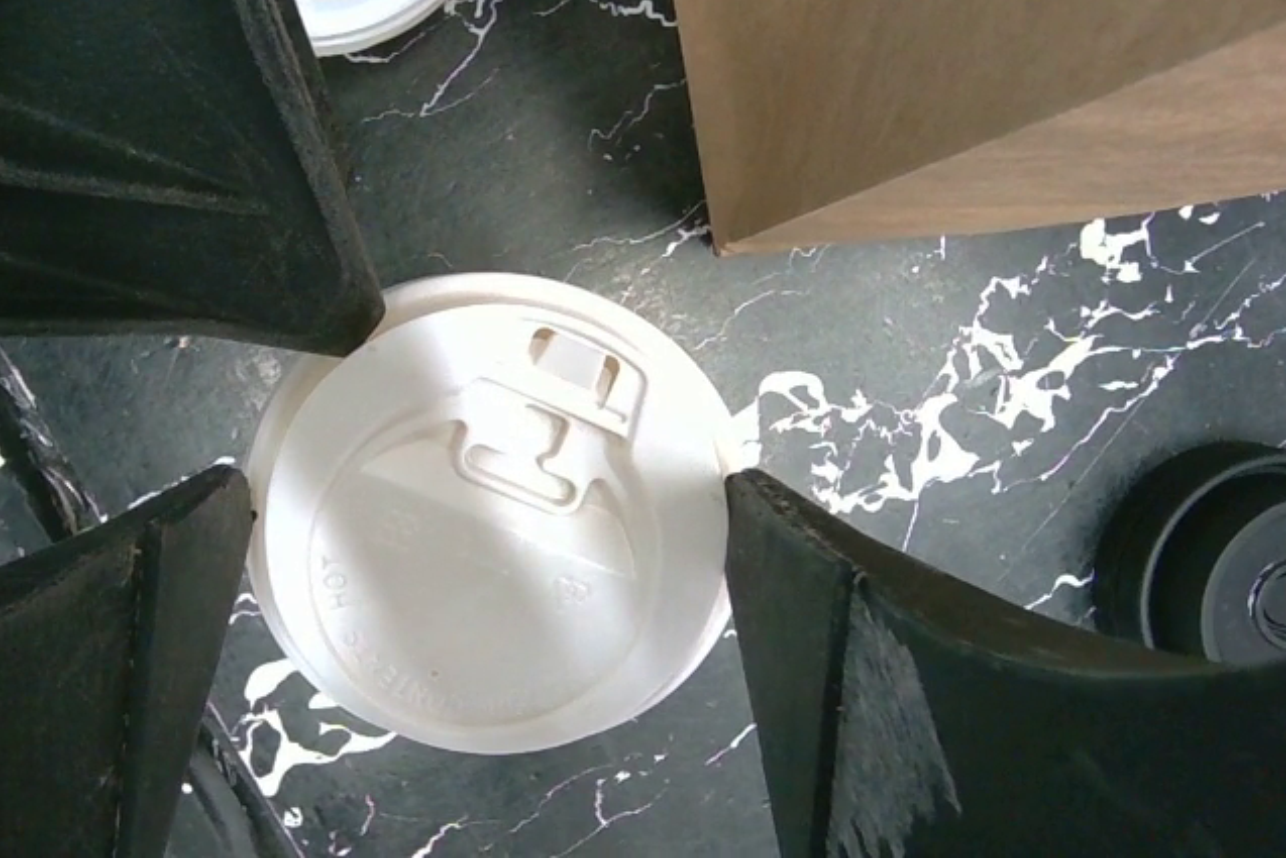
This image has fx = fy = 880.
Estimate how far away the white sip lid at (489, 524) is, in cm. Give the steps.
True span ≈ 8.2 cm
Edge pixels: (478, 752), (501, 278)
Apparent span = sqrt((501 - 478)^2 + (752 - 278)^2) = 475 px
Depth = focal length * true span / apparent span = 880 * 8.2 / 475 = 15.2 cm
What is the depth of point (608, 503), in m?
0.15
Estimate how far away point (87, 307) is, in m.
0.12
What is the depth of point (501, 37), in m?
0.26
